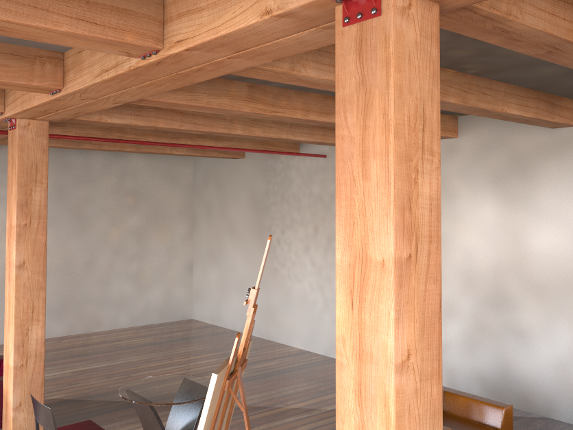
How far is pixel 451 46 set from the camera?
4192 mm

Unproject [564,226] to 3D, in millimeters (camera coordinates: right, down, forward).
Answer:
(2966, 120, 6597)

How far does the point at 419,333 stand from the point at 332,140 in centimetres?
606

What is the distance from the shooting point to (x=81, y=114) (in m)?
5.27

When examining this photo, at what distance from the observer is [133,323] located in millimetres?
11420

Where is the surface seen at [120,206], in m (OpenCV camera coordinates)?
(-3.07, -0.15, 11.19)

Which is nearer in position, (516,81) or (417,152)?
(417,152)

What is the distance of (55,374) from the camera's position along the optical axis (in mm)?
8189

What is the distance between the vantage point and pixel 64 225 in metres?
10.5

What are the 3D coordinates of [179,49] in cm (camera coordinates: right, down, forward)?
(-55, -86, 309)

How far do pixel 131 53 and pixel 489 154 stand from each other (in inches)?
201

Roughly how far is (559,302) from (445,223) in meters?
1.64

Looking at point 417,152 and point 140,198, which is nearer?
point 417,152

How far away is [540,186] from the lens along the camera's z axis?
6.78m

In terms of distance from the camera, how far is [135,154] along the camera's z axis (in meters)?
11.4

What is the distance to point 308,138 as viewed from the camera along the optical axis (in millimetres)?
7901

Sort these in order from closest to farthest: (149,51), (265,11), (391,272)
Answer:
(391,272)
(265,11)
(149,51)

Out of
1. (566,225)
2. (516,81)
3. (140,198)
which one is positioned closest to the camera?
(516,81)

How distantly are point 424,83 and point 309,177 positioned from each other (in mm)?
7308

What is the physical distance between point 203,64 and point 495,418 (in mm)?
3951

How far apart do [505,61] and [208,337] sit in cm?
741

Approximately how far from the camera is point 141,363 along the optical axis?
28.9 feet

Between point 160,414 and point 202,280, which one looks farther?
point 202,280
